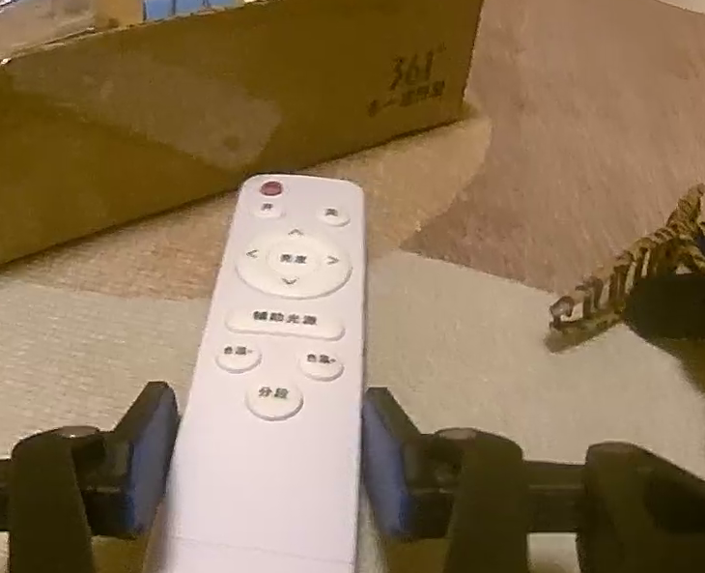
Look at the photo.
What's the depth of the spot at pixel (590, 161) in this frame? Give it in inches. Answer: Maybe 10.5 in.
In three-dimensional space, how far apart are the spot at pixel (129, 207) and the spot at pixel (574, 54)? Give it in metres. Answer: About 0.240 m apart.
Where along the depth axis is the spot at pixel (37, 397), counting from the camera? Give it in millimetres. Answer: 163 mm or so.
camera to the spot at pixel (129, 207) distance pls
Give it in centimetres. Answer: Roughly 20.3 cm.
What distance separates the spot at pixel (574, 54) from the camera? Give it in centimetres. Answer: That's 33.5 cm.
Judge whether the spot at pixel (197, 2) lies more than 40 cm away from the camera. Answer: No.
